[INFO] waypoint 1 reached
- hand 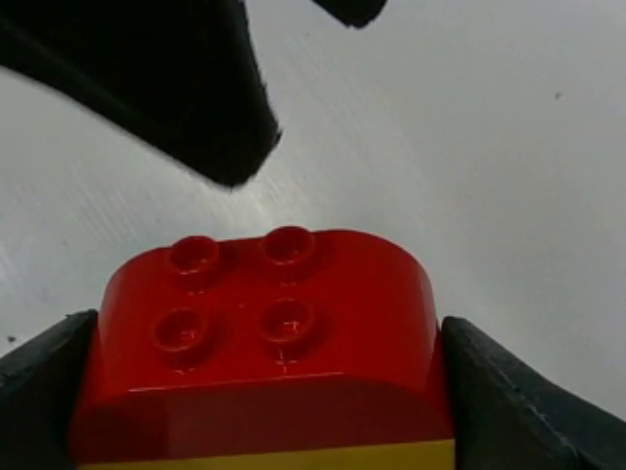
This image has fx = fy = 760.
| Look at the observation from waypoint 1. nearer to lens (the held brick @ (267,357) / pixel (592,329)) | held brick @ (267,357) |
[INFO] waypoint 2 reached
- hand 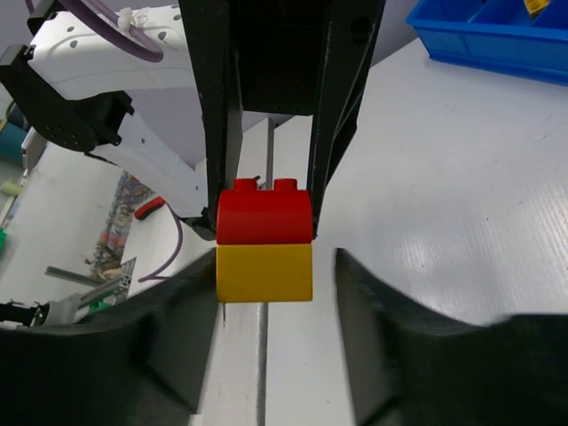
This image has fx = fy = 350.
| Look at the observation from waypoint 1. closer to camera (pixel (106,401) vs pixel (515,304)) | pixel (106,401) |
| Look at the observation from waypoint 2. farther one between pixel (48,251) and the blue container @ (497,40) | pixel (48,251) |
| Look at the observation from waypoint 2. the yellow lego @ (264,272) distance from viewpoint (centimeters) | 11.4 |
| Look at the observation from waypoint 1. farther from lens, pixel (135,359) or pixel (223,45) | pixel (135,359) |
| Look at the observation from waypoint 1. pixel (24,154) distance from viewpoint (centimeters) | 43.8 |
